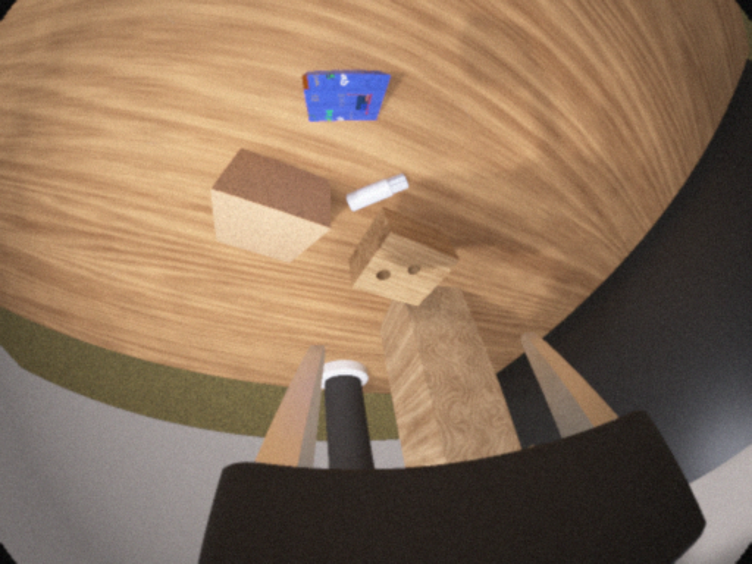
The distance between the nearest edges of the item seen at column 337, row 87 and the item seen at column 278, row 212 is 0.04 metres.
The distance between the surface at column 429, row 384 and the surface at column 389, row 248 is 0.13 metres.
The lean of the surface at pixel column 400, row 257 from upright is 90 degrees.
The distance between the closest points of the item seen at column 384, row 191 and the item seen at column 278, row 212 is 0.02 metres.
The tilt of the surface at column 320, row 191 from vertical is 0 degrees.
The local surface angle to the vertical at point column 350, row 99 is 42 degrees.
